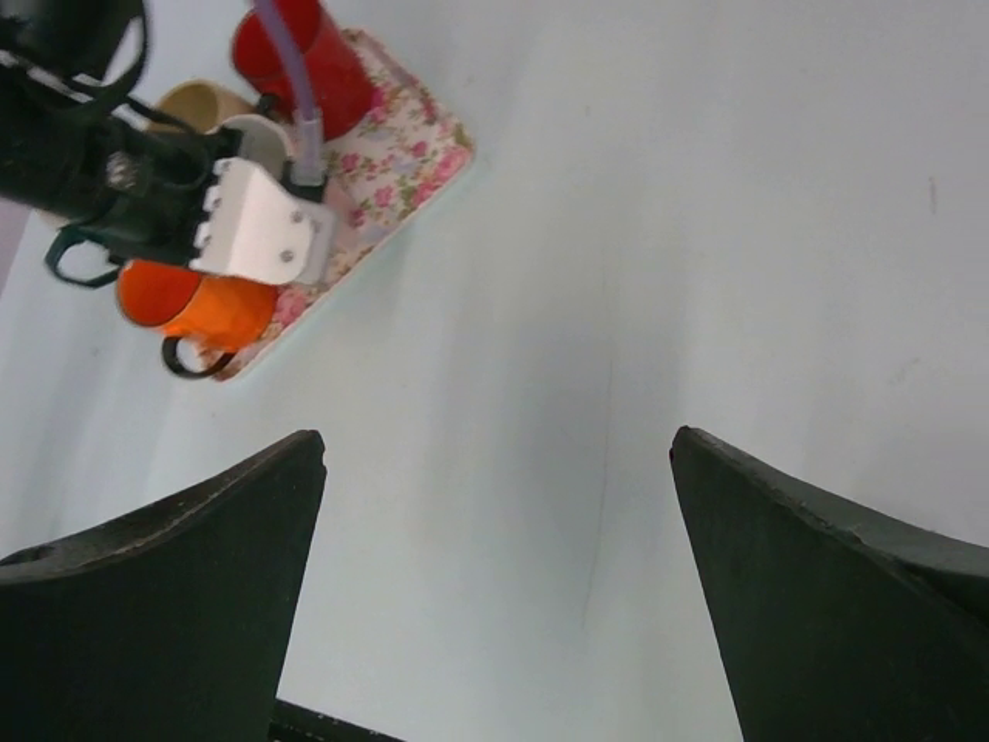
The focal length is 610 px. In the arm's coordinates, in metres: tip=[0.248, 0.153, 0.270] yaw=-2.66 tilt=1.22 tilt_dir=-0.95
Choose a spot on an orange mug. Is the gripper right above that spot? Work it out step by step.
Orange mug: at (221, 313)
Going straight down, the gripper lands at: (644, 516)
Offset right in the picture ~ -0.296 m
Offset up in the picture ~ 0.154 m
Picture right, in the arm's axes = (cos(yaw), sin(yaw)) = (cos(-2.66), sin(-2.66)) = (-0.886, -0.463)
Picture up, in the arm's axes = (-sin(yaw), cos(yaw)) = (0.463, -0.886)
Move = offset right * picture right + offset up * picture up = -0.296 * (-0.886, -0.463) + 0.154 * (0.463, -0.886) = (0.334, 0.001) m
Goal = tip + move = (0.248, 0.153) + (0.334, 0.001) = (0.582, 0.154) m
Length of the move = sqrt(0.334**2 + 0.001**2) = 0.334 m
Lined up (within 0.02 m)? 0.334 >= 0.02, so no
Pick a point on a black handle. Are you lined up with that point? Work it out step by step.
Black handle: at (170, 347)
Going straight down, the gripper lands at: (644, 516)
Offset right in the picture ~ -0.323 m
Offset up in the picture ~ 0.124 m
Picture right, in the arm's axes = (cos(yaw), sin(yaw)) = (cos(-2.66), sin(-2.66)) = (-0.886, -0.463)
Picture up, in the arm's axes = (-sin(yaw), cos(yaw)) = (0.463, -0.886)
Move = offset right * picture right + offset up * picture up = -0.323 * (-0.886, -0.463) + 0.124 * (0.463, -0.886) = (0.344, 0.040) m
Goal = tip + move = (0.248, 0.153) + (0.344, 0.040) = (0.592, 0.193) m
Length of the move = sqrt(0.344**2 + 0.040**2) = 0.346 m
Lined up (within 0.02 m)? 0.346 >= 0.02, so no
